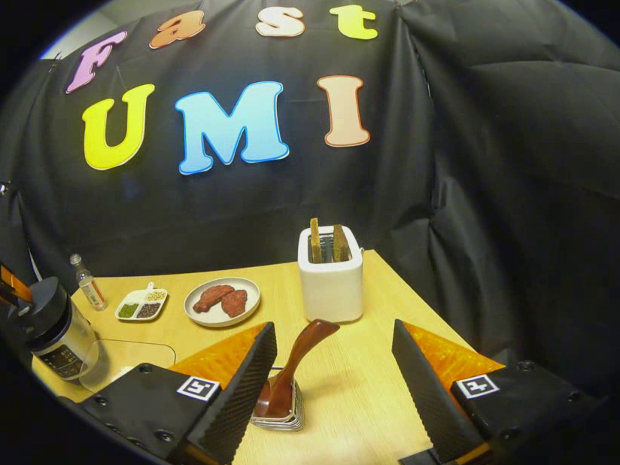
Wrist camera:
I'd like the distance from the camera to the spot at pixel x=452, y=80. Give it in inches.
Its depth is about 22.9 inches.
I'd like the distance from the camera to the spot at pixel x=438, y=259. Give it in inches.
Its depth is about 32.4 inches.
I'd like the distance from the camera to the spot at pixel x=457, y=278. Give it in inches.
Its depth is about 30.1 inches.
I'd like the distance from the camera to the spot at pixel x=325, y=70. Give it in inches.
Its depth is about 26.2 inches.
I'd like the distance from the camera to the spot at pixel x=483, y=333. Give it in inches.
Its depth is about 25.4 inches.
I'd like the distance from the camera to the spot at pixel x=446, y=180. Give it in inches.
Its depth is about 31.1 inches.
